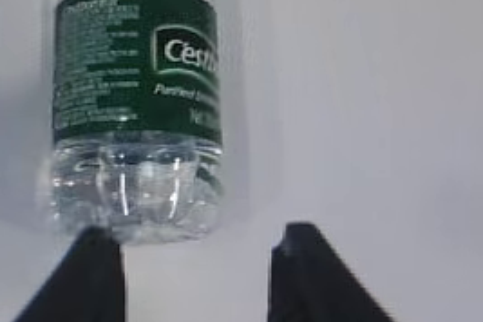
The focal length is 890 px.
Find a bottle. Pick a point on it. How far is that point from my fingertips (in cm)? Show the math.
Where the fingertips would meet: at (194, 251), depth: about 12.1 cm
Bottle: at (136, 44), depth: about 30.2 cm
Forward = object depth - fingertip depth = 30.2 - 12.1 = 18.1 cm
Right of the fingertips: about -2.2 cm
Down from the fingertips: about -3.3 cm
Total distance = sqrt(forward^2 + right^2 + down^2) = sqrt(18.1^2 + (-2.2)^2 + (-3.3)^2) = 18.5 cm
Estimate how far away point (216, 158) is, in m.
0.309
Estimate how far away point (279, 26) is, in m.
0.380
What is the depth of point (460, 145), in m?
0.377
